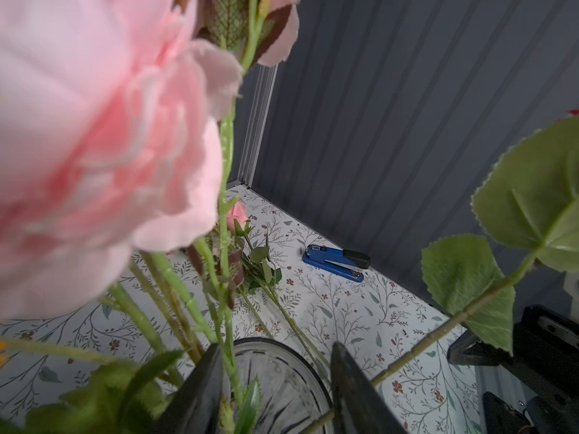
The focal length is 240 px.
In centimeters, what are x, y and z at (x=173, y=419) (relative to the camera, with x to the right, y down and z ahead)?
(-2.9, 4.8, 5.9)

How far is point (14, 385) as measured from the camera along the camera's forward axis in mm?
263

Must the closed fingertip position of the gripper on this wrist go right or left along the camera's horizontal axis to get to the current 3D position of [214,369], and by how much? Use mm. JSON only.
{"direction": "left", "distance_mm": 19}

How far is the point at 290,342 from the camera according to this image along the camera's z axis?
42.0 centimetres

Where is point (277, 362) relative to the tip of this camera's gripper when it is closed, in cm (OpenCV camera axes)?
(-0.3, 5.0, 8.3)

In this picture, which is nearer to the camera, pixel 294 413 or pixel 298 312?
pixel 294 413

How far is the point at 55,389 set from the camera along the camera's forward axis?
273mm

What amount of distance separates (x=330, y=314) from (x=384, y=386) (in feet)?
0.448

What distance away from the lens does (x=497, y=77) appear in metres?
0.474

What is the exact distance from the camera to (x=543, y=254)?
12.5 centimetres

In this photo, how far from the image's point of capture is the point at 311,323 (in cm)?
46.1

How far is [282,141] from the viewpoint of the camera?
740mm

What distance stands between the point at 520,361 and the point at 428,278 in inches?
7.91

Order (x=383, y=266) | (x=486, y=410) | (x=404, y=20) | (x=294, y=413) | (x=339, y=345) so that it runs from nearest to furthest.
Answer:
(x=339, y=345) < (x=294, y=413) < (x=486, y=410) < (x=404, y=20) < (x=383, y=266)

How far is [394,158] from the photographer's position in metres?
0.607

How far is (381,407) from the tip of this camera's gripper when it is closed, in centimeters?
4.2

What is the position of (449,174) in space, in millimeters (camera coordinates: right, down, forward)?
(354, -88, 564)

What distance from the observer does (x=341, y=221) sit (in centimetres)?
73.5

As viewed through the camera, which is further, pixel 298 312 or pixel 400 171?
pixel 400 171

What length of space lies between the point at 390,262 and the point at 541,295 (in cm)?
30.0

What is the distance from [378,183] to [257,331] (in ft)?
1.483

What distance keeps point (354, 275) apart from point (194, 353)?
1.733ft

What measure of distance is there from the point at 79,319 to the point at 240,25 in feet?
1.422

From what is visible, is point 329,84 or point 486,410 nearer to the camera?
point 486,410

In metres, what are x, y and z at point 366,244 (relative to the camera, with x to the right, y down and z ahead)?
(0.220, 0.074, 0.720)

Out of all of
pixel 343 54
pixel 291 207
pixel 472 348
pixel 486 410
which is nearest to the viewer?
pixel 472 348

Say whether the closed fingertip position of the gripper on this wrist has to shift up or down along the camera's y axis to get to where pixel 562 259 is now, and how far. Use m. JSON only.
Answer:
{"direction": "up", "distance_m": 0.032}
